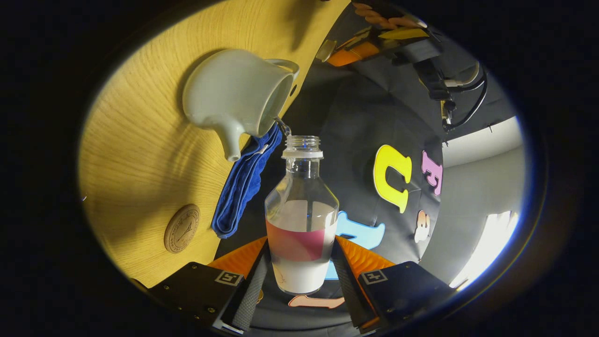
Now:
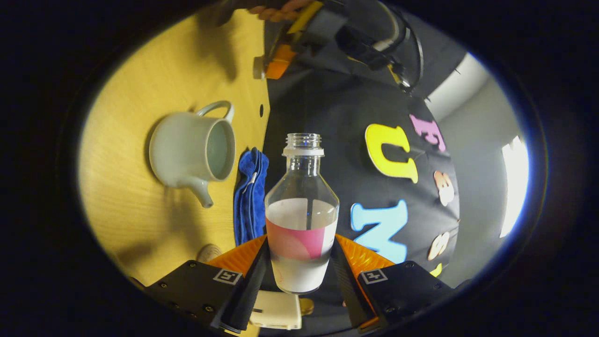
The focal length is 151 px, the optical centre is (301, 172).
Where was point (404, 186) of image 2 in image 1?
[390, 212]
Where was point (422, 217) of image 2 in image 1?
[392, 245]
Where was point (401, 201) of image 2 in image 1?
[382, 224]
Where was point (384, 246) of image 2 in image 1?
hidden
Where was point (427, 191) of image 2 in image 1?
[407, 224]
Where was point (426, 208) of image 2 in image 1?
[398, 238]
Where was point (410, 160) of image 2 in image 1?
[405, 191]
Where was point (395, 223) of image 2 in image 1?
[368, 242]
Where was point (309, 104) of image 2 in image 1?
[339, 103]
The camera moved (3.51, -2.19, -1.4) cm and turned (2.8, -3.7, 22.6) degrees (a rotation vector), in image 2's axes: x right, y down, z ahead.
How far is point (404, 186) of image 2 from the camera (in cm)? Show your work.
Same point in image 1: (390, 212)
Lens distortion: too large to triangulate
Depth by eye ≈ 60.1 cm
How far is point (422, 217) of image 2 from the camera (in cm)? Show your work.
Same point in image 1: (392, 245)
Lens distortion: too large to triangulate
Depth by eye ≈ 55.8 cm
